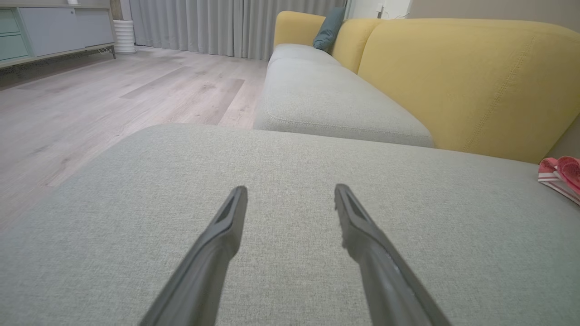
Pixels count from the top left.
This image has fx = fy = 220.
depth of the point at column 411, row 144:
26.4 inches
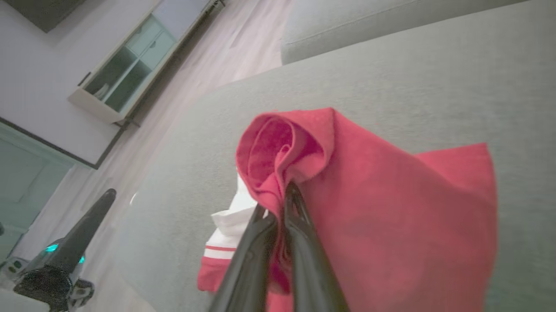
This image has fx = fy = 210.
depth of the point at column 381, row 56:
11.6 inches
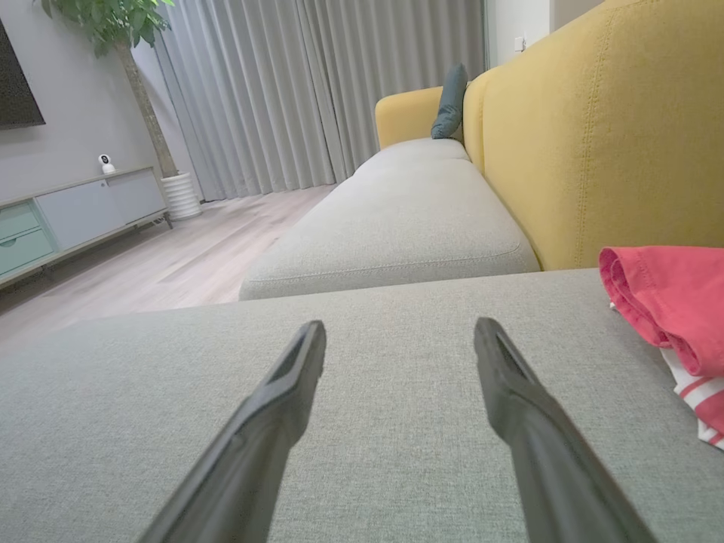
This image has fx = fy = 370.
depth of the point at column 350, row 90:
141.6 inches
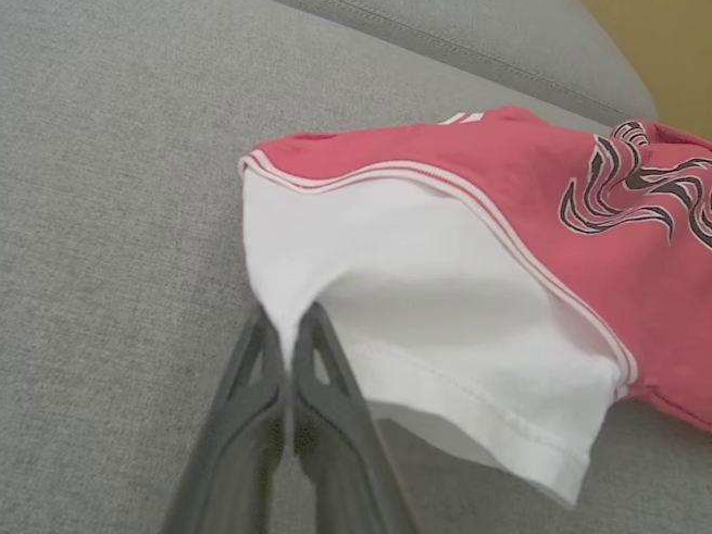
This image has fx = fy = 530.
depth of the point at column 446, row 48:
23.8 inches
